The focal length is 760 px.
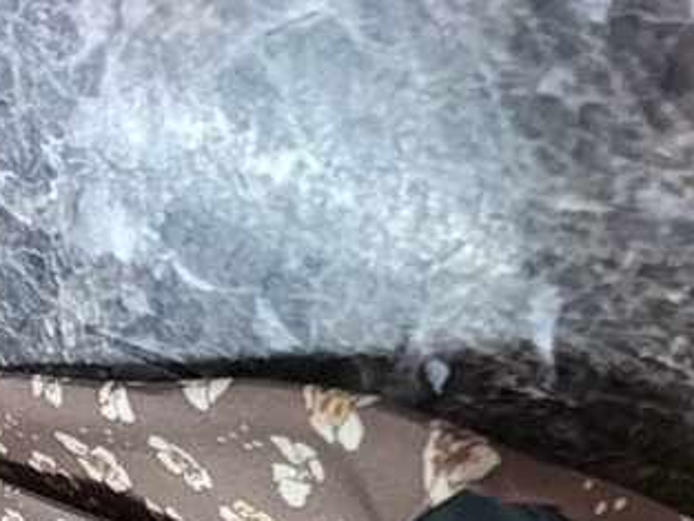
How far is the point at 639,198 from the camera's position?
58 millimetres

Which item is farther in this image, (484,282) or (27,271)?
(27,271)

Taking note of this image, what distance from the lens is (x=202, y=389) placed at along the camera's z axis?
91 millimetres

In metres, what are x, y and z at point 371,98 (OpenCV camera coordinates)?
(0.002, -0.014, 0.065)

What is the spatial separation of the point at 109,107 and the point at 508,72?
45 millimetres

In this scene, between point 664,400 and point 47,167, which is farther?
point 47,167

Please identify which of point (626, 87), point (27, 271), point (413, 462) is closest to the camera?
point (626, 87)

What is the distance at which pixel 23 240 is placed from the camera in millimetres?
99

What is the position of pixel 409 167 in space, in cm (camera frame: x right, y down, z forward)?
(0.5, -0.8, 6.7)

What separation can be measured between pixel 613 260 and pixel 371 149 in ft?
0.08

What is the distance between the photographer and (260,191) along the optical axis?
0.248 ft

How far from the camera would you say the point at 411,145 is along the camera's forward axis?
6.6 cm

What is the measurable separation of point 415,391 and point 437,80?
34mm

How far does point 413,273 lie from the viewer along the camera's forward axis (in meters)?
0.07

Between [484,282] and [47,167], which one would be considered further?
[47,167]

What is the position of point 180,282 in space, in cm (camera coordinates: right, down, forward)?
(-1.9, 0.3, 8.7)

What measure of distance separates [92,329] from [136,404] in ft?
0.04

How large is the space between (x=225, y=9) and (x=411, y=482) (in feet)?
0.17

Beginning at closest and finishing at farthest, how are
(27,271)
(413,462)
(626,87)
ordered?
(626,87) < (413,462) < (27,271)

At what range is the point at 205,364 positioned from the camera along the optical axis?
0.09 meters

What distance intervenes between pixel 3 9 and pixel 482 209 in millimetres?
61

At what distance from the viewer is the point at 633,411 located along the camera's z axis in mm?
68

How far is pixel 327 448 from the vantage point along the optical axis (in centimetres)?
8.3
